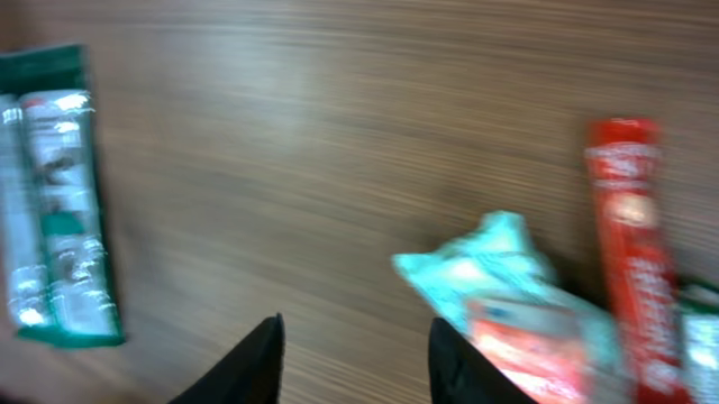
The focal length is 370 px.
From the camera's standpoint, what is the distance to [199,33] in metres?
0.278

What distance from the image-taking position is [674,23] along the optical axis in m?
0.187

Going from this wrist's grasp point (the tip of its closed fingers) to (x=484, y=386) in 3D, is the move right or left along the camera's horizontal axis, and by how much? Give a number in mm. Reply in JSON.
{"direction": "right", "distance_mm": 22}

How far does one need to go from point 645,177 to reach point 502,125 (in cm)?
8.0

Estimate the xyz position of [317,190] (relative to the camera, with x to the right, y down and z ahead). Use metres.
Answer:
(-0.028, -0.008, 0.268)

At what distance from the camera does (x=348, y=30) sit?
0.242 metres

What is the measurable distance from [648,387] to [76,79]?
18.37 inches

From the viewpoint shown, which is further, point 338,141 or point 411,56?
point 338,141

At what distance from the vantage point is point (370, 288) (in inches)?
10.51

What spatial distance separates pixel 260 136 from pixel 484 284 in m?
0.188

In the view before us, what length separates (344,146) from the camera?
0.256 meters

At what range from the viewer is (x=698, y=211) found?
0.645 feet

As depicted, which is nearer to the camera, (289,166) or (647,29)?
(647,29)

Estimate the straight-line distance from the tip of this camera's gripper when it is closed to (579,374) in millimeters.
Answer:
144

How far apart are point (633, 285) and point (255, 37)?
282mm

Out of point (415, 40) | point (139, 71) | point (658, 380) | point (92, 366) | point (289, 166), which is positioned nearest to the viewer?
point (658, 380)

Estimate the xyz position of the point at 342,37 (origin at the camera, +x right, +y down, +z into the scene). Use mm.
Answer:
(-9, -110, 244)

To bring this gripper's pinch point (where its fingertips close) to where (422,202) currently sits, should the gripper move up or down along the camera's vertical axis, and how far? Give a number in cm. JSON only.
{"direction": "up", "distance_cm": 3.4}

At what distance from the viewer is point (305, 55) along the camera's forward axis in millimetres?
254

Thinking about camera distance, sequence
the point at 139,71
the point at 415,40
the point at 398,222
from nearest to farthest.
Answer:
the point at 415,40 → the point at 398,222 → the point at 139,71

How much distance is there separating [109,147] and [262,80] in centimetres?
17.0

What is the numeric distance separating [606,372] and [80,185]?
0.419 meters

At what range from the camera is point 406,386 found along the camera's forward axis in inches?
10.64

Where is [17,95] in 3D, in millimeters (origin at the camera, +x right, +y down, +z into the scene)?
(-316, -99, 337)

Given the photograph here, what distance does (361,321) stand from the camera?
273 millimetres

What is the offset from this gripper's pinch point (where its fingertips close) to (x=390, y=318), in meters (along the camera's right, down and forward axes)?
(0.025, 0.050, 0.171)

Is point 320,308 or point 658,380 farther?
point 320,308
